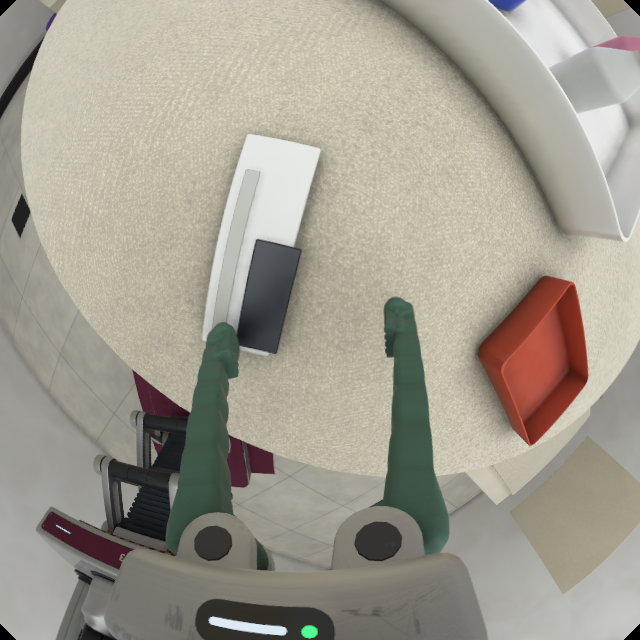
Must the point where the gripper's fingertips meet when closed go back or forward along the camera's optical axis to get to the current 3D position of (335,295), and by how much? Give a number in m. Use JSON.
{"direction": "forward", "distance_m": 0.036}

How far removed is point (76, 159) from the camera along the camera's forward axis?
14.6cm

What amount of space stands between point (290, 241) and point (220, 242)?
50 mm

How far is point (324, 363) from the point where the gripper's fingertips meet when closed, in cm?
6.3

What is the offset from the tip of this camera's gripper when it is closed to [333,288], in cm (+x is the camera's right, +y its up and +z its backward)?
(1.7, 2.9, -3.4)

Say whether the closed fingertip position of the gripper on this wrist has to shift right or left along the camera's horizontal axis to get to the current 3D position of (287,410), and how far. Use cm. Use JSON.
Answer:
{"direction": "left", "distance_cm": 2.3}

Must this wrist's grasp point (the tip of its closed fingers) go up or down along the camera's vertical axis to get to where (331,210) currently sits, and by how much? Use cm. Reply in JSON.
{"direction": "up", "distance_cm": 8.7}

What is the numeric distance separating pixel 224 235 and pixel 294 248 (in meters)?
0.051

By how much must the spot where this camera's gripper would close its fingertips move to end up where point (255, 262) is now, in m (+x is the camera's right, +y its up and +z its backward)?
(-0.037, 0.044, -0.003)

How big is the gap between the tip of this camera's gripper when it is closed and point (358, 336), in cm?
6.2

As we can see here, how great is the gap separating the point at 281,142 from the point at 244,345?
0.151 m

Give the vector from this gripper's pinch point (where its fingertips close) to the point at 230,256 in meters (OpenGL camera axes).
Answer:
(-0.055, 0.048, -0.001)

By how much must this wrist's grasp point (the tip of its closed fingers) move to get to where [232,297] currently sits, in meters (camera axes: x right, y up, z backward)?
(-0.056, 0.020, -0.011)

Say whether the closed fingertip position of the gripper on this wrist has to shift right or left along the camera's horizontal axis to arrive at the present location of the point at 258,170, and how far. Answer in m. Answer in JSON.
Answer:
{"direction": "left", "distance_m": 0.036}

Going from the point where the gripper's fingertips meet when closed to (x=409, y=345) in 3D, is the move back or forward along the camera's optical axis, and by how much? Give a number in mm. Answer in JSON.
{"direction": "back", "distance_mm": 59}

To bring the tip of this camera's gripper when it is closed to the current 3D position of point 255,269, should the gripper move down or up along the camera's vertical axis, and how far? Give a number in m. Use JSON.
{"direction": "up", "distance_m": 0.039}

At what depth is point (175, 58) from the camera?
13.1cm

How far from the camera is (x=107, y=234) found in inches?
6.88

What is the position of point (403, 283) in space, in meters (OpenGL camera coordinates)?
(0.069, 0.030, -0.211)

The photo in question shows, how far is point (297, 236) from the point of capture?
0.194m
